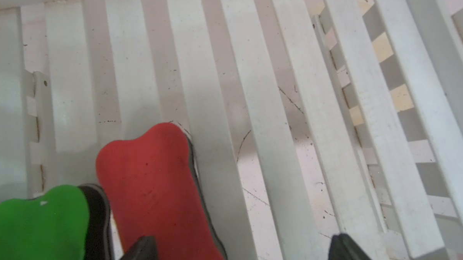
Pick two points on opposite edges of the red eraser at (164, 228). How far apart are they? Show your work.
True span: about 3.3 cm
Endpoints: (121, 242), (206, 216)
Span in the image = sqrt((206 - 121)^2 + (242 - 216)^2) = 89 px
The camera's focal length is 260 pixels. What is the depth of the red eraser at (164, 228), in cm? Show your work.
Distance = focal length * true span / span in the image = 260 * 3.3 / 89 = 9.6 cm
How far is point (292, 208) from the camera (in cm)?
12.4
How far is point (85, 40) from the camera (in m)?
0.135
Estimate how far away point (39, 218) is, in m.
0.097
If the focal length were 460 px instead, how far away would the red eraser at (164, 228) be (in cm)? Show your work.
Distance = focal length * true span / span in the image = 460 * 3.3 / 89 = 17.1 cm
